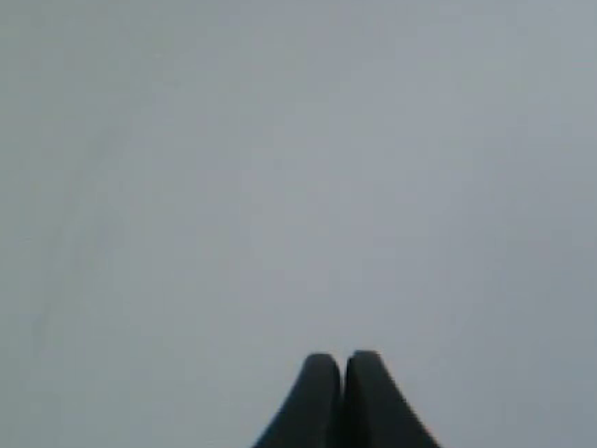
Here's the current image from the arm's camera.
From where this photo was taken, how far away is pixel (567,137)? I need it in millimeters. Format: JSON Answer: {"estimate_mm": 349}
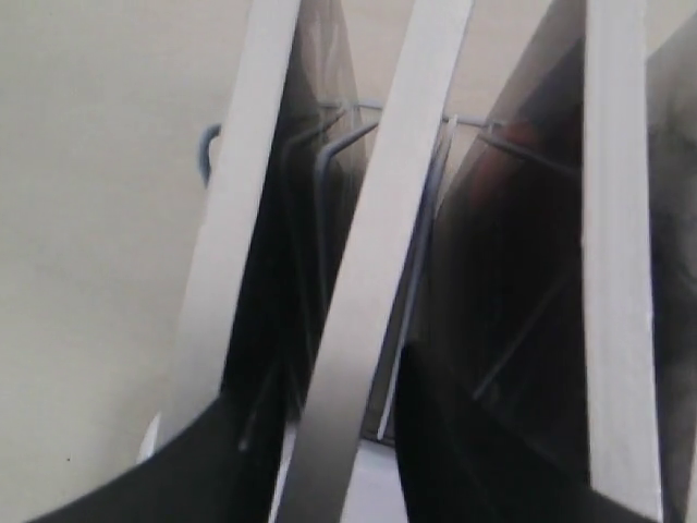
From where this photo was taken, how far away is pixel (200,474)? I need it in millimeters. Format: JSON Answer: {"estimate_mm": 69}
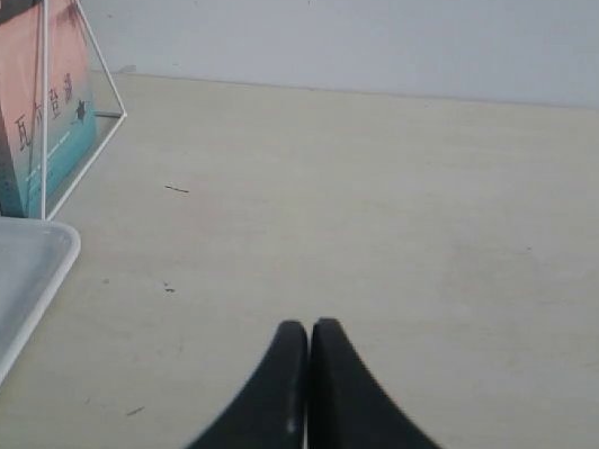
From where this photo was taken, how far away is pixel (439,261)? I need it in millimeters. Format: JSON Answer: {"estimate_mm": 420}
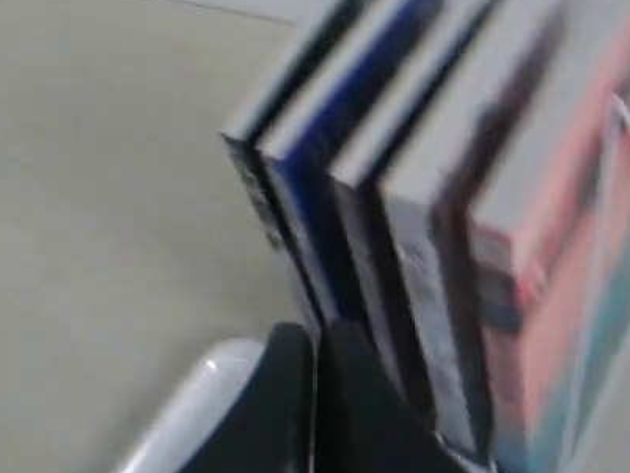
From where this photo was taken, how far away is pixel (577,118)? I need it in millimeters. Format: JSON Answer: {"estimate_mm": 290}
